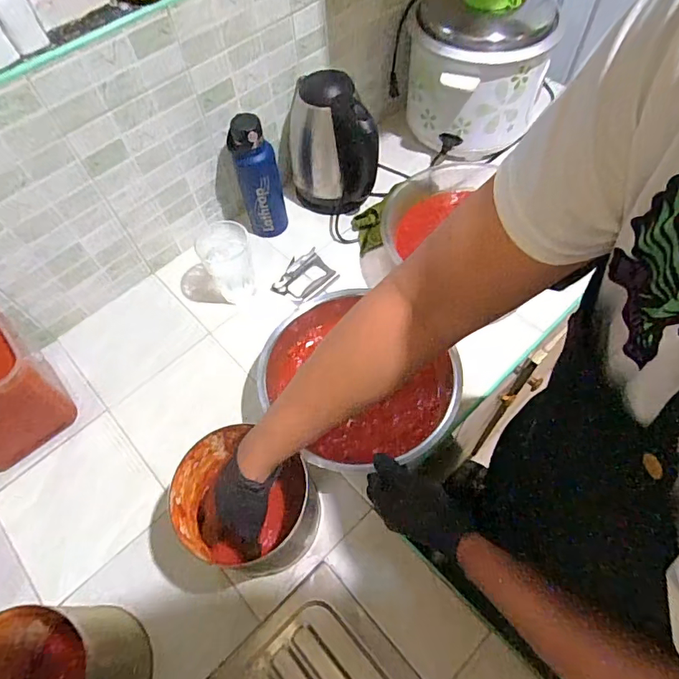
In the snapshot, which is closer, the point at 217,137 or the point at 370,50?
the point at 217,137

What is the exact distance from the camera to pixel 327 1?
2.560 ft

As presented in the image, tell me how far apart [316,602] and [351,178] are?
0.704 metres

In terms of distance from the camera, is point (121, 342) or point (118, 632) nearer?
point (118, 632)

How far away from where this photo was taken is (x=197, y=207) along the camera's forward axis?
862mm

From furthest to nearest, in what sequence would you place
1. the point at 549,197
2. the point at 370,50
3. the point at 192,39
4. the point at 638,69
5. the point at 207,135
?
the point at 370,50 > the point at 207,135 > the point at 192,39 > the point at 549,197 > the point at 638,69

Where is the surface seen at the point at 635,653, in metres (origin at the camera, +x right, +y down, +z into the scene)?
(0.246, 0.261, 0.390)

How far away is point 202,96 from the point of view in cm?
72.7

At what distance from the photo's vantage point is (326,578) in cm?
61.3

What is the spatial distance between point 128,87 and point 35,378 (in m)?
0.420

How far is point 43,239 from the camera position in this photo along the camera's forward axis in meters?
0.691

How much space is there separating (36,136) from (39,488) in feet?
1.644

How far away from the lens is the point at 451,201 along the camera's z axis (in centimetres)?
84.3

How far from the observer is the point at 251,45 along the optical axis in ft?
2.413

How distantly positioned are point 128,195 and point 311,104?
331mm

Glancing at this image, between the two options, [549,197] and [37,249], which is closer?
[549,197]

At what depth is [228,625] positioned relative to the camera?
0.590m

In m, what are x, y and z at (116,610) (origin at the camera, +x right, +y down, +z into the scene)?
(-0.282, 0.344, 0.594)

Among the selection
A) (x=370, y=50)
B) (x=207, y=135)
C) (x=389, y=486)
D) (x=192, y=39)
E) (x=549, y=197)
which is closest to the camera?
(x=549, y=197)

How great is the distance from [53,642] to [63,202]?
568 millimetres

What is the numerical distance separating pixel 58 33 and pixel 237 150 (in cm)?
26.0

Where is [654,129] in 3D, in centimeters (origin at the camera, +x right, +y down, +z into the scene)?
(14.5, -9.7, 21.5)

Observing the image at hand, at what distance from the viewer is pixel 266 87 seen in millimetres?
791
